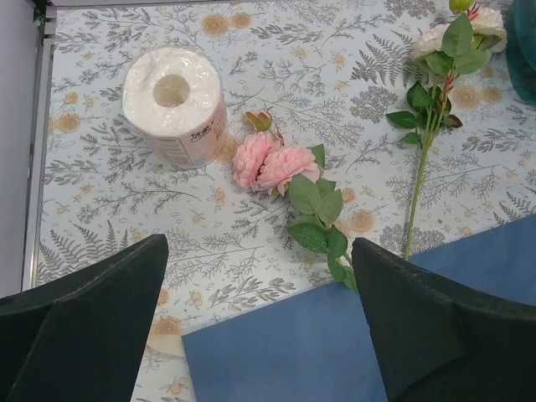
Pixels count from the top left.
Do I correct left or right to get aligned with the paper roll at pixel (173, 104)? left
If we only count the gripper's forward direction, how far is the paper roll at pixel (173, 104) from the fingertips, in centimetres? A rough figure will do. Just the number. 22
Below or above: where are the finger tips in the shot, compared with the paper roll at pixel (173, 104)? below
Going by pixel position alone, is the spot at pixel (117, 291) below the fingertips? yes
